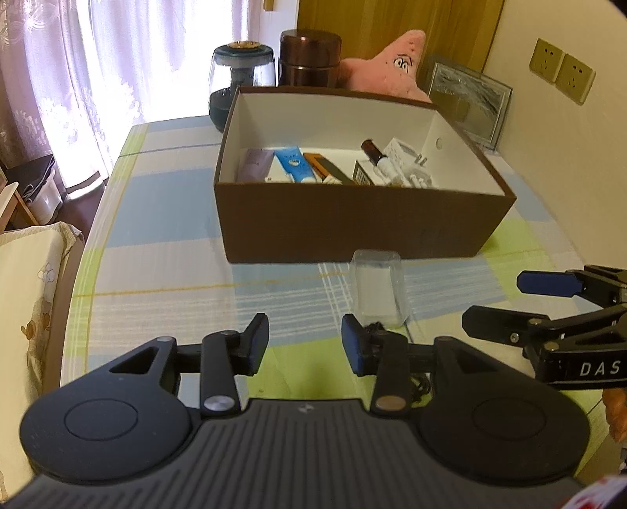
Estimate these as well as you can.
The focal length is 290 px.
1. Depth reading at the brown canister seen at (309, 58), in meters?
0.414
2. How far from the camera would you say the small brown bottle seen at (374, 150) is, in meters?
0.408
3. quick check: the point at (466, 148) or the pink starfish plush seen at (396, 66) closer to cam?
point at (466, 148)
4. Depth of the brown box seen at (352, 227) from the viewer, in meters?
0.299
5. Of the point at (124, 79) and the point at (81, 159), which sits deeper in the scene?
point at (81, 159)
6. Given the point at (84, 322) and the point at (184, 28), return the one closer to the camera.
point at (84, 322)
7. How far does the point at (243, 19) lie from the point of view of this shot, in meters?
1.017
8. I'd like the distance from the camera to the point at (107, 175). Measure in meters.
1.383
